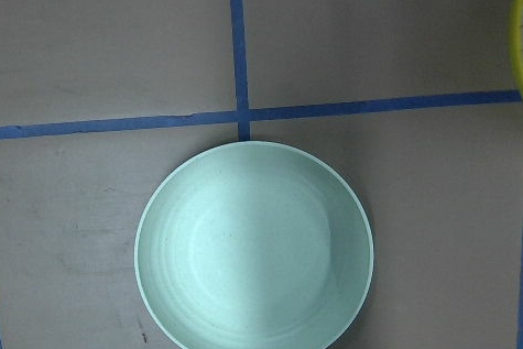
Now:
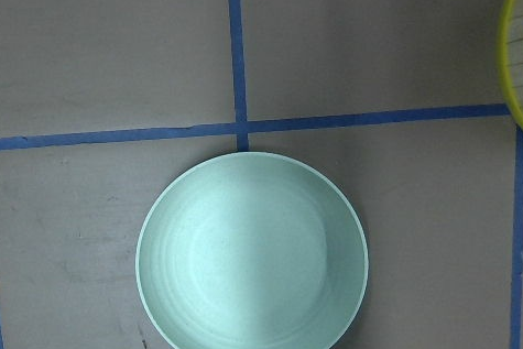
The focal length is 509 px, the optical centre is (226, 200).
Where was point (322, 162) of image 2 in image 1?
[326, 151]
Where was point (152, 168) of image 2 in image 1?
[150, 158]
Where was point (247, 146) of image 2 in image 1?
[248, 135]
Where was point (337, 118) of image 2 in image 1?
[342, 105]
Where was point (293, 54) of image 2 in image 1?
[296, 39]
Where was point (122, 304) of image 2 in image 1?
[121, 297]
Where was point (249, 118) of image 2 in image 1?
[251, 106]
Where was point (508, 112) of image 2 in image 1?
[520, 99]
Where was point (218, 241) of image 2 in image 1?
[219, 233]
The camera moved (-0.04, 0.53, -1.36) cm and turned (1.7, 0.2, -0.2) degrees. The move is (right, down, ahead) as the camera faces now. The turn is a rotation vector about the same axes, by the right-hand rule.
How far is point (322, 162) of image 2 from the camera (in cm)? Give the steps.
In image 1: (326, 151)
Lens distortion: small
Corrected for the turn = (326, 151) rotated by (-1.7, -0.2, 0.2) degrees = (324, 167)
Disparity in y = 167 - 162 = 5 px, too small to triangulate
Depth ≈ 44.8 cm
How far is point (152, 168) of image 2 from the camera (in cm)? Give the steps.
In image 1: (150, 158)
Lens distortion: small
Corrected for the turn = (150, 158) rotated by (-1.7, -0.2, 0.2) degrees = (148, 173)
Disparity in y = 173 - 168 = 5 px, too small to triangulate
Depth ≈ 45.1 cm
